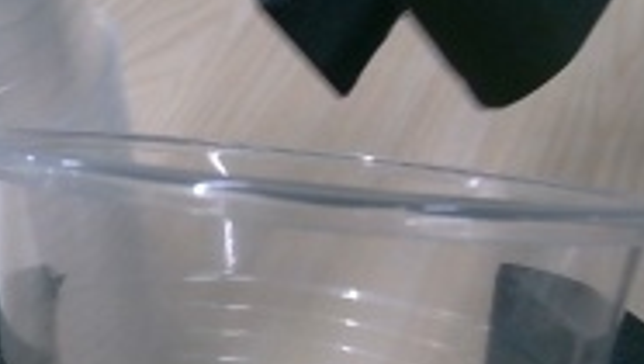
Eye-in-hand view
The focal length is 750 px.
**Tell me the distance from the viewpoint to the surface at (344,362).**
0.060 metres

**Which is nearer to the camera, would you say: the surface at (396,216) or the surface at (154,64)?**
the surface at (396,216)

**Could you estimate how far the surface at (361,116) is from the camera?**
0.301 metres

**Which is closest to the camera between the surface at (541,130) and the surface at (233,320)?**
the surface at (233,320)

